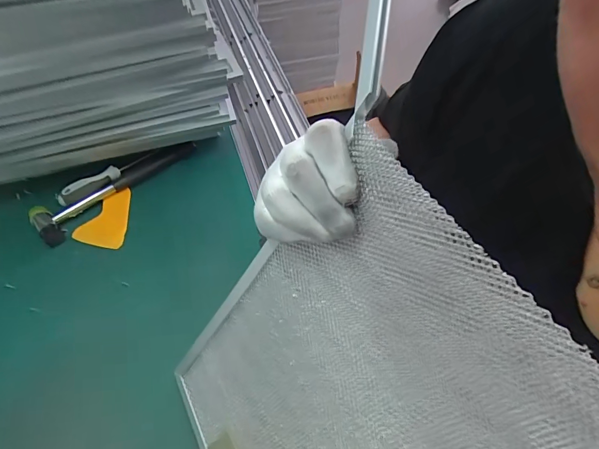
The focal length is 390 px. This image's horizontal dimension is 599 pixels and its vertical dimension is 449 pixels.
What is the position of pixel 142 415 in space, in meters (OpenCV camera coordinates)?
(-0.161, 0.196, 0.396)

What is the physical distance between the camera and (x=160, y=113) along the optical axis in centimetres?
52.2

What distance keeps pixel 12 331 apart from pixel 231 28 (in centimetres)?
97.0

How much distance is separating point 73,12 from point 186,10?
10.8 cm

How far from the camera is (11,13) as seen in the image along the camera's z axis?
361 mm

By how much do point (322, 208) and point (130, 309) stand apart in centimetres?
32.2

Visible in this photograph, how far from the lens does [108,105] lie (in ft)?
1.595

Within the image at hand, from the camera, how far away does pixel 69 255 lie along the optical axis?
1.651ft

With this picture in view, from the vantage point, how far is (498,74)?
0.805 ft

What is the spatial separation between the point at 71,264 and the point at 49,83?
0.719ft

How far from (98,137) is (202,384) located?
347mm

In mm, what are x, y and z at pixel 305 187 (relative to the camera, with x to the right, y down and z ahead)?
(4, -23, 237)

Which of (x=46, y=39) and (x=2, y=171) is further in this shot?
(x=2, y=171)

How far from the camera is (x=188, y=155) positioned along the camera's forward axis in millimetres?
600

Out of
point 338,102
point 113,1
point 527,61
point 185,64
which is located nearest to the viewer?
point 527,61

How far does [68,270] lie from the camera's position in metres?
0.490

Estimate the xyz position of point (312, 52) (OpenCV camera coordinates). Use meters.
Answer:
(0.053, -0.724, 1.623)

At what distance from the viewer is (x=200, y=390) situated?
387mm

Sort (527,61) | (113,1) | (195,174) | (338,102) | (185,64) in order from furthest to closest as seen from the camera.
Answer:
1. (338,102)
2. (195,174)
3. (185,64)
4. (113,1)
5. (527,61)

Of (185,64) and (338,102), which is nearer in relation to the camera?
(185,64)

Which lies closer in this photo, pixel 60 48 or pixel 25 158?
pixel 60 48

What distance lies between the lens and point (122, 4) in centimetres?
38.7

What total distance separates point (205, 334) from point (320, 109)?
95.1 centimetres
